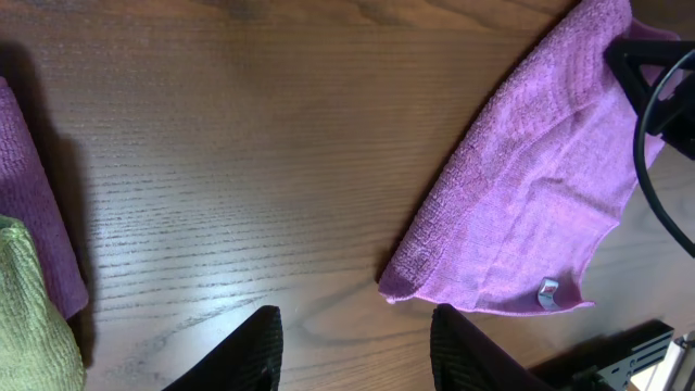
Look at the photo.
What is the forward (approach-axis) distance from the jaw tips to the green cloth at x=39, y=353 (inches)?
1.6 inches.
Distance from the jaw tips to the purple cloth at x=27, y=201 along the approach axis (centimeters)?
7.0 centimeters.
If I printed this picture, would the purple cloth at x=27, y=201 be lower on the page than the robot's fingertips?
No.
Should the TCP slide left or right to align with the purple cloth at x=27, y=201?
Left.
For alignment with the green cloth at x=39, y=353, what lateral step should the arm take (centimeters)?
Left: 14.3 centimeters.
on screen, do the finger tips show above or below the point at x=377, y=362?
Above.
